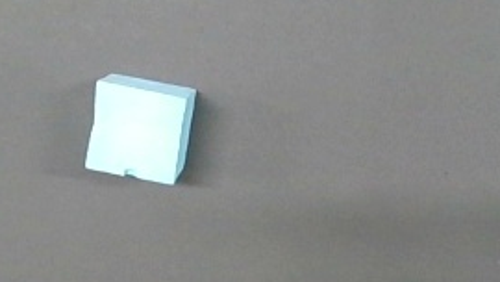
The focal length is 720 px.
The breadth of the blue block is about 6.2 centimeters.
